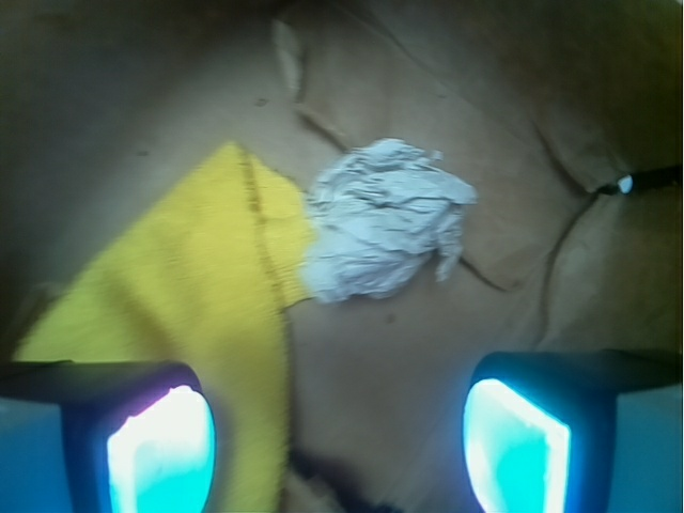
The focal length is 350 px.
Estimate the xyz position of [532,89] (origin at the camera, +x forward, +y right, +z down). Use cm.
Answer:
(14.7, 9.1, -7.5)

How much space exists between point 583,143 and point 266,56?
0.466 feet

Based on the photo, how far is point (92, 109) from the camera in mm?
129

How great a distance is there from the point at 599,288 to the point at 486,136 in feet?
0.266

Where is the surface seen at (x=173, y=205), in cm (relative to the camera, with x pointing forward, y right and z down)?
(13.6, -5.9, -2.2)

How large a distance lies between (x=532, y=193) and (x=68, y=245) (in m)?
0.201

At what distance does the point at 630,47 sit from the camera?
103 millimetres

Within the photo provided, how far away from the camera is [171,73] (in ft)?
0.471

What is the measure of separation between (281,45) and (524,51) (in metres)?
0.099

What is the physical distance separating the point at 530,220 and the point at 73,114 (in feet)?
0.635

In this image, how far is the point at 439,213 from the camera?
0.114 metres

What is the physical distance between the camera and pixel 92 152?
13.4 cm

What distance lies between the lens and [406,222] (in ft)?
0.379

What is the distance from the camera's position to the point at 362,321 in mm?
146

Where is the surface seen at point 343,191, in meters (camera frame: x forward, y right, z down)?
(0.126, 0.007, -0.025)

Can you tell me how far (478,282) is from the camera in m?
0.152

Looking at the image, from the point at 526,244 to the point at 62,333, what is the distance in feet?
0.599

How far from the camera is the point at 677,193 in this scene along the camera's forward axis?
0.368 feet
